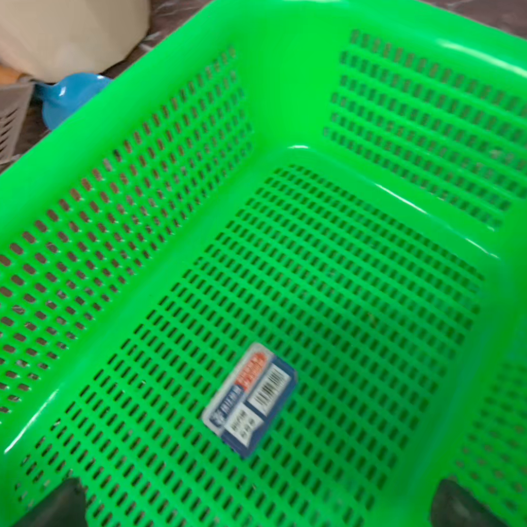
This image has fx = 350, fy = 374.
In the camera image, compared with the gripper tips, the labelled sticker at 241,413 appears higher.
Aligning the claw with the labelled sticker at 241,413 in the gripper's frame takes 1.0 centimeters left and 5.9 centimeters down.
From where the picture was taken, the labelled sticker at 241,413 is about 20.1 centimeters away.
